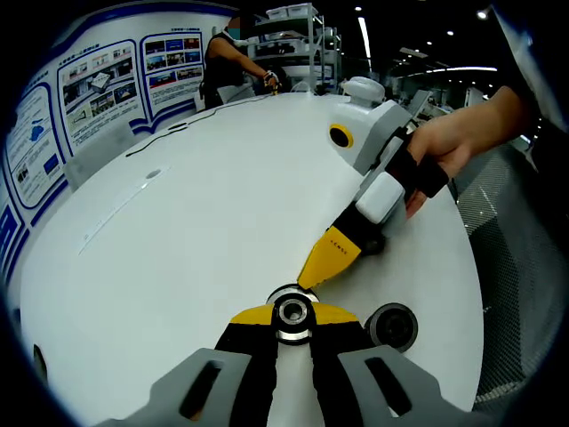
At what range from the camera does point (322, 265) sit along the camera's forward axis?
123 mm

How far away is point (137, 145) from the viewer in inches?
24.76

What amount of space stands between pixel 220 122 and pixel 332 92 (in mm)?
3258

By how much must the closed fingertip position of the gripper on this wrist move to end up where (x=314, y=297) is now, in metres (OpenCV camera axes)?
(0.016, 0.000, 0.016)

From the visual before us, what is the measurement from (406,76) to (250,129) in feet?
19.23

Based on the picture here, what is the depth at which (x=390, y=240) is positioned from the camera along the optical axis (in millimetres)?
185

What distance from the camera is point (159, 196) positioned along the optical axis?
27.2cm

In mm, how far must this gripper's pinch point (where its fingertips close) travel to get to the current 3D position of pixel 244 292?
56

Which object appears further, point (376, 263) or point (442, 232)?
point (442, 232)

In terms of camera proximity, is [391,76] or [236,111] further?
[391,76]

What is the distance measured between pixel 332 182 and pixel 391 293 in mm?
178

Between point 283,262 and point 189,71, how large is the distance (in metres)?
2.73

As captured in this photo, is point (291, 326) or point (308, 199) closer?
point (291, 326)

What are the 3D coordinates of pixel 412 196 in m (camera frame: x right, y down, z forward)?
(0.121, -0.022, 0.154)

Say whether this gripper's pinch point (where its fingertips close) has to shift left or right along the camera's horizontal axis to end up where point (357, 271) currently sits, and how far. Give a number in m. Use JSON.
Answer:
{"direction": "right", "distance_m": 0.060}

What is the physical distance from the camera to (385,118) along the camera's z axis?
0.12m

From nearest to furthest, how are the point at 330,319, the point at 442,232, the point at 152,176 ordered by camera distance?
1. the point at 330,319
2. the point at 442,232
3. the point at 152,176

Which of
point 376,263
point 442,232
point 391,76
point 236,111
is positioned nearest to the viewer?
point 376,263

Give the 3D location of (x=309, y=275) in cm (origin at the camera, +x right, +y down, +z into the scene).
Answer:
(1.5, 3.9, 12.6)

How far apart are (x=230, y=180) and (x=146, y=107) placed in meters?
2.18

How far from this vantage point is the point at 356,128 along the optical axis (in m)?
0.14

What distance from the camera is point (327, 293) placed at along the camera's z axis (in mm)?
148

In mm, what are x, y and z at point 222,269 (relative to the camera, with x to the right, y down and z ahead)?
(-64, 49, 169)

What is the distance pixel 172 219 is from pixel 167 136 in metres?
0.62

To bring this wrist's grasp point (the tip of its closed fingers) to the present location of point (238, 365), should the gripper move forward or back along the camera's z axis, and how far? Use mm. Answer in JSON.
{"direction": "back", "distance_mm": 68}

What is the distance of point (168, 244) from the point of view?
0.634ft

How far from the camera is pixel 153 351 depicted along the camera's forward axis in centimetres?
10.0
